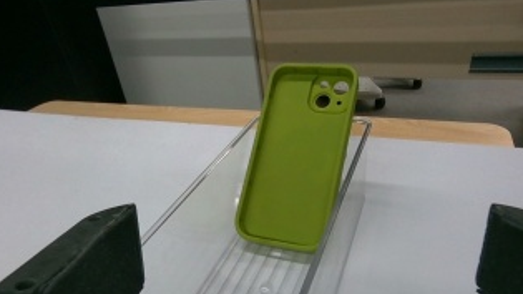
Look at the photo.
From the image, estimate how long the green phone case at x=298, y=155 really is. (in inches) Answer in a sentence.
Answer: Judging from the image, the green phone case at x=298, y=155 is about 6.0 in long.
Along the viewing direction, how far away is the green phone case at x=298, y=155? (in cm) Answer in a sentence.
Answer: The green phone case at x=298, y=155 sits 29.3 cm from the camera.
